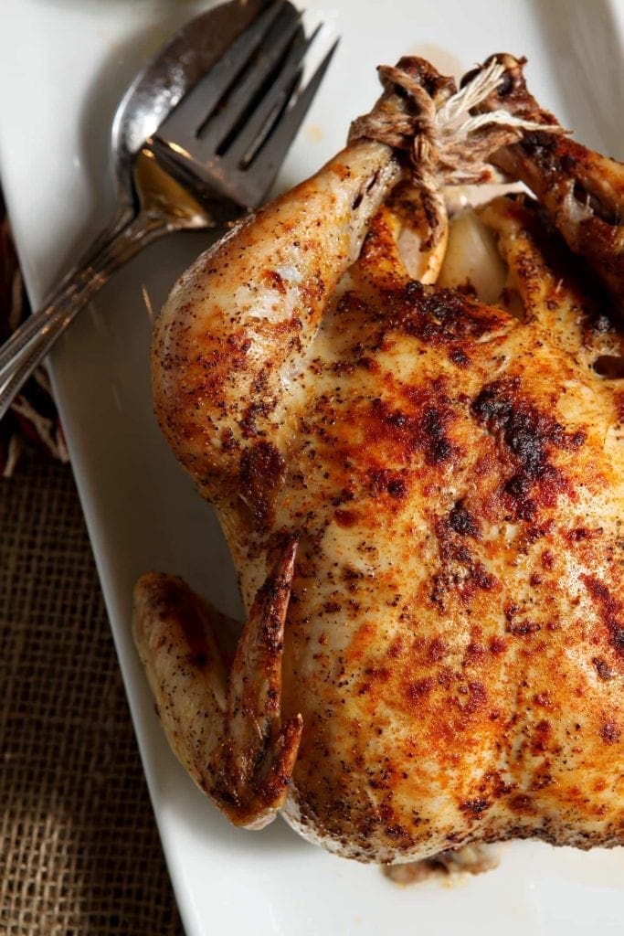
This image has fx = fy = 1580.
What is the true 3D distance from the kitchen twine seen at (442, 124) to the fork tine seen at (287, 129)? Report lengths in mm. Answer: 77 mm
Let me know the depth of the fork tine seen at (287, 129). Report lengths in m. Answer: 0.530 m
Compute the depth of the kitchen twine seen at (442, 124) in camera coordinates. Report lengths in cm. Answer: 47.1 cm
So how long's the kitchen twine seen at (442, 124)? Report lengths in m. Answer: 0.062 m
